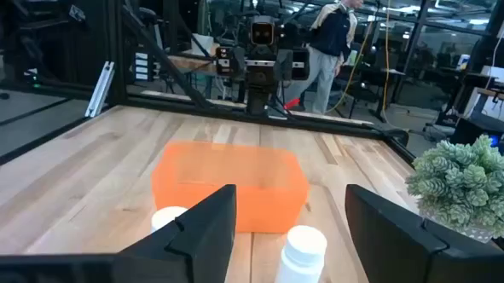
[request] Check: the white bottle seen at (304, 251) lies to the left of the end effector?
[a] No
[b] Yes
[reply] [a]
[request] Determine the vertical component, in the gripper camera image, of the white bottle seen at (304, 251)'s offset from the gripper's pointing line.
[a] 101 millimeters down
[b] 101 millimeters up
[reply] [a]
[request] How far does the TCP still need to travel forward to reach the level of the white bottle seen at (304, 251)?
[a] 167 millimeters
[b] 307 millimeters
[c] 91 millimeters
[d] 564 millimeters
[reply] [c]
